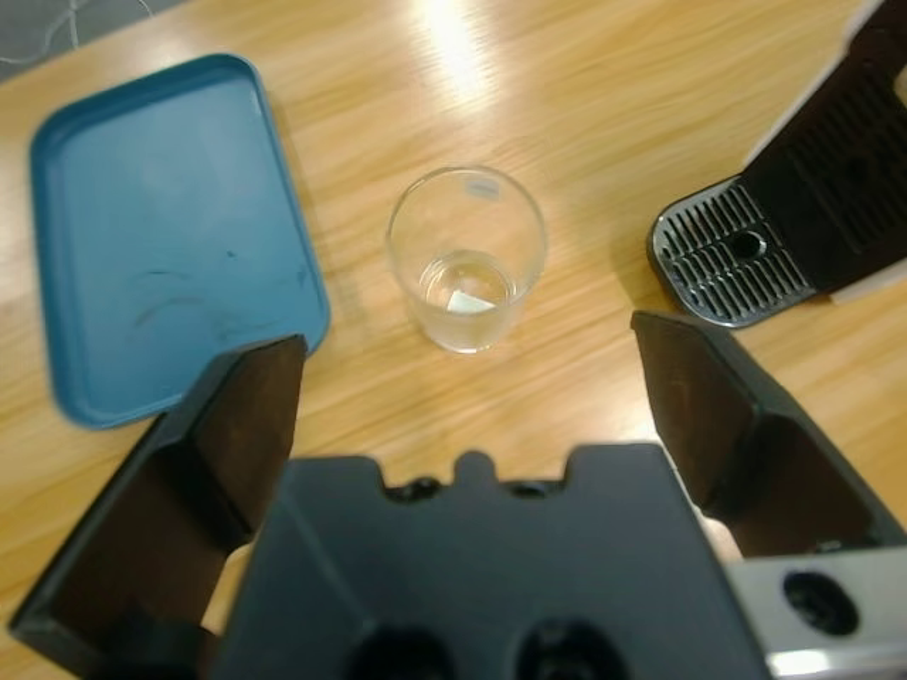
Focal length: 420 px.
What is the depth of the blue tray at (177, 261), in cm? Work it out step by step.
True size ≈ 16.9 cm
Edges: (41, 277), (295, 200)
Size in pixels = √((295 − 41)² + (277 − 200)²) = 265 px
Depth = focal length × true size ÷ size in pixels = 420 × 16.9 ÷ 265 = 26.8 cm
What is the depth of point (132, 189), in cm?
28.3
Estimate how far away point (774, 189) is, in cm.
23.3
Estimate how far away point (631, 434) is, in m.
0.248
